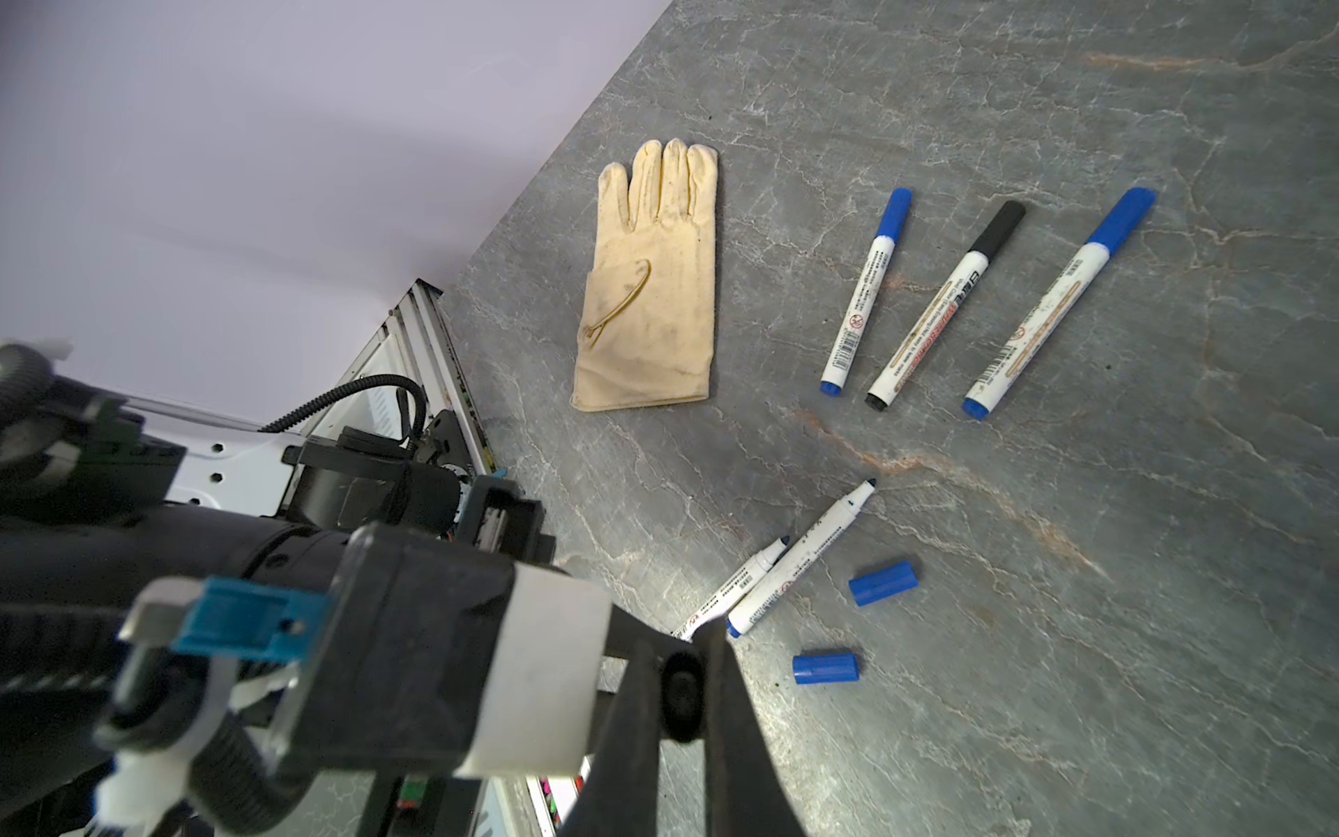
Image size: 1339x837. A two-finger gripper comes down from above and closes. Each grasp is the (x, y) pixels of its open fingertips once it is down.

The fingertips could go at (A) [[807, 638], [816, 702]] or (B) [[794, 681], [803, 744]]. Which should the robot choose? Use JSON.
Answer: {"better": "A", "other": "finger_hits_object"}

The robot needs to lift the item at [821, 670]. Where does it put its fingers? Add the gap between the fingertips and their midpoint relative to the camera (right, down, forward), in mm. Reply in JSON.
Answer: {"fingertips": [[822, 632], [836, 707]], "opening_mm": 35, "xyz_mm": [85, 140, 264]}

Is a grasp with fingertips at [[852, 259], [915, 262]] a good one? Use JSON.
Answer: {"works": true}

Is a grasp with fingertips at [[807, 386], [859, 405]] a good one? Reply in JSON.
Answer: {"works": false, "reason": "slips"}

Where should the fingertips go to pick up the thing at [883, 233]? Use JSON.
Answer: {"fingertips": [[844, 289], [896, 298]]}

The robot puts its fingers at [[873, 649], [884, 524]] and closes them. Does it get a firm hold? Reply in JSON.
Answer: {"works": true}

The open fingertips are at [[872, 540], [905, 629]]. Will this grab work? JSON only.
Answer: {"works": true}

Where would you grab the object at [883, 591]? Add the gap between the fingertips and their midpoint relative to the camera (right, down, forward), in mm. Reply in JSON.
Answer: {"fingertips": [[871, 551], [899, 619]], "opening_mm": 34, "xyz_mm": [115, 94, 262]}

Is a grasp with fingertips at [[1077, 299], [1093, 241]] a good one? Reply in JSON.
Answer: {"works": false, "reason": "too_narrow"}

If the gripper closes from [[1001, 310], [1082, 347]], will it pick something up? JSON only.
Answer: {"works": true}

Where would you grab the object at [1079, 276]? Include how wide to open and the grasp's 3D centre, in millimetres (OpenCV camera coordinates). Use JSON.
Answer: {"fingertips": [[1020, 296], [1089, 326]], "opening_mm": 35, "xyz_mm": [205, -47, 257]}

